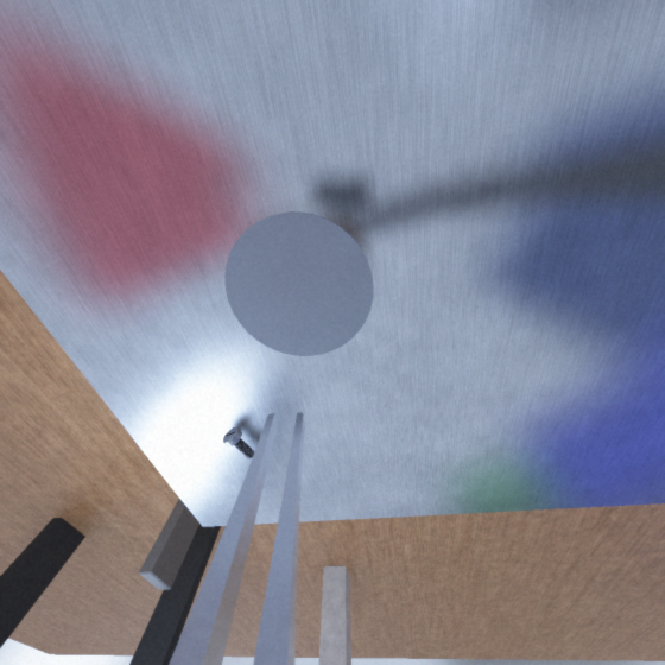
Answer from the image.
1. Does the camera see the spot at pixel column 589, row 187 at a greater distance than the bolt at column 238, row 442? Answer yes or no.
no
2. In this picture, how far from the camera is the coaster at column 299, row 284?
0.151 m
3. camera to the spot at pixel column 268, row 279 distance pls
0.150 m
4. Given the spot at pixel column 622, row 188 and the spot at pixel column 618, row 57, return the one farther from the camera.
the spot at pixel column 622, row 188
